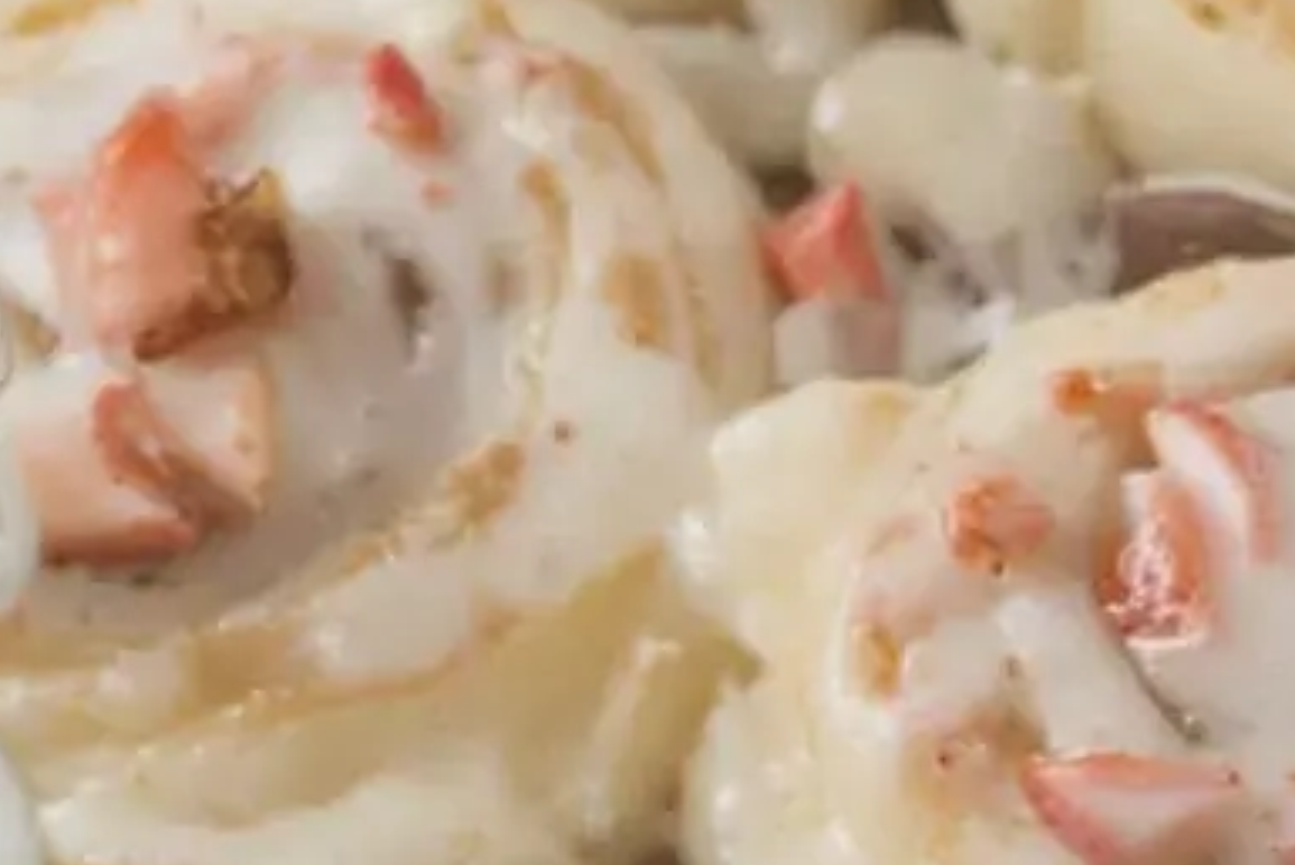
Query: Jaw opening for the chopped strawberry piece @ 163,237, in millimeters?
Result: About 17mm, judging by the image.
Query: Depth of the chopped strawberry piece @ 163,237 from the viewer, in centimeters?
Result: Roughly 57cm.
